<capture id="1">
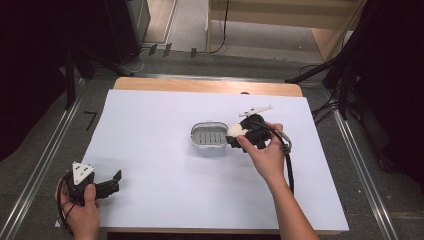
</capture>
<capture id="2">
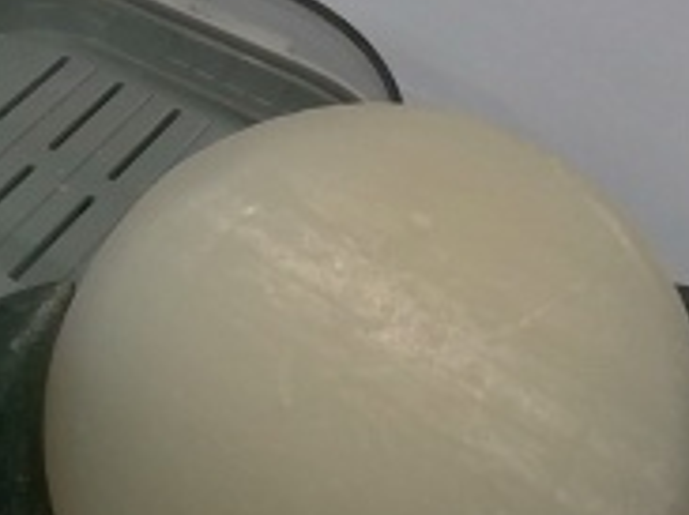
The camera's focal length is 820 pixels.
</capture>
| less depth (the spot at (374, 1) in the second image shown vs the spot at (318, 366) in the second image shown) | The spot at (318, 366) in the second image shown |
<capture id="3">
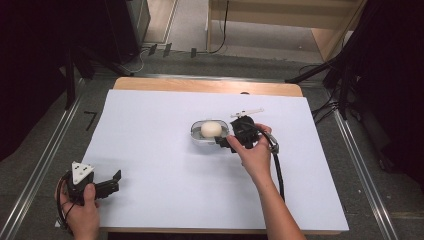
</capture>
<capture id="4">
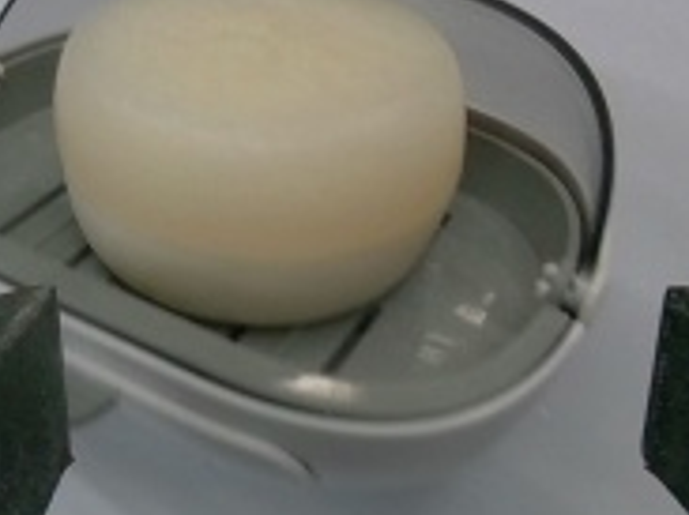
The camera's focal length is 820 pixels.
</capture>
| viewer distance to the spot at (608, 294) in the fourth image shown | 0.17 m |
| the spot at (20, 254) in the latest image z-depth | 0.15 m |
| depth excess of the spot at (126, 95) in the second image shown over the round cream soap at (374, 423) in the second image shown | 0.12 m |
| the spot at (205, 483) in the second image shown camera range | 0.07 m |
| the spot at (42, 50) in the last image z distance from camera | 0.17 m |
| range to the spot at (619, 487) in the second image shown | 0.08 m |
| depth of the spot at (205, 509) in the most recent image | 0.16 m |
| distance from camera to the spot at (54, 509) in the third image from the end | 0.08 m |
